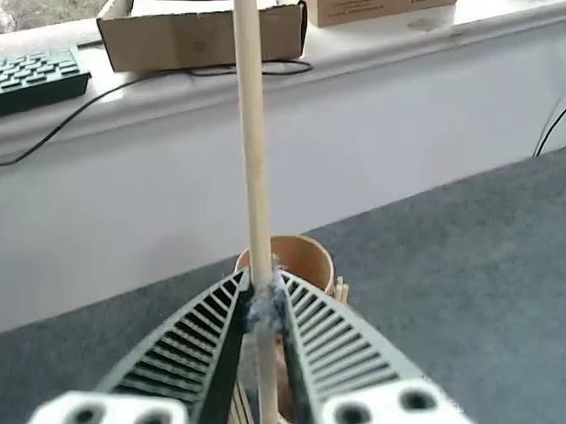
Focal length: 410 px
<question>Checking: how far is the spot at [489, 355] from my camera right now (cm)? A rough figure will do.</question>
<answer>Roughly 43 centimeters from the viewpoint.</answer>
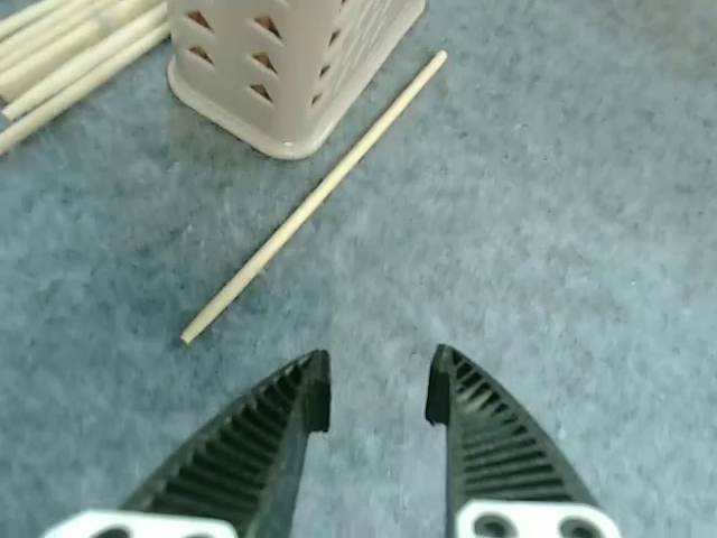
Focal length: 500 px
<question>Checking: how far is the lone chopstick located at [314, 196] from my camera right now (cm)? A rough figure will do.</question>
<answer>Roughly 21 centimeters from the viewpoint.</answer>
